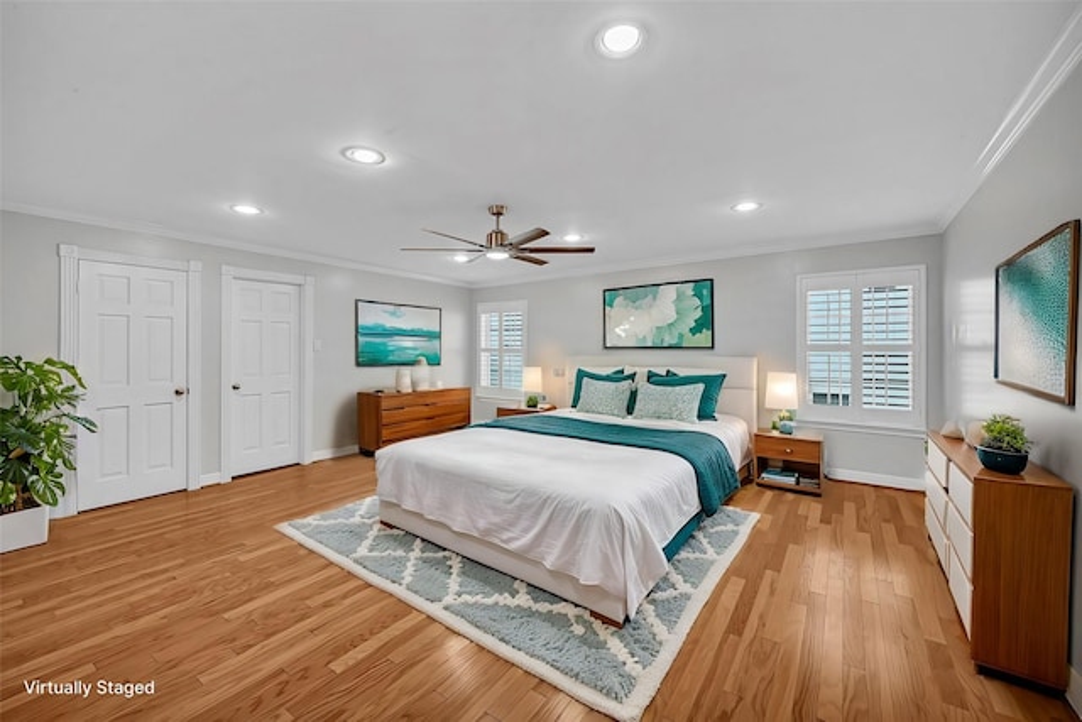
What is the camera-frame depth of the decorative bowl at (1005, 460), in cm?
184.8
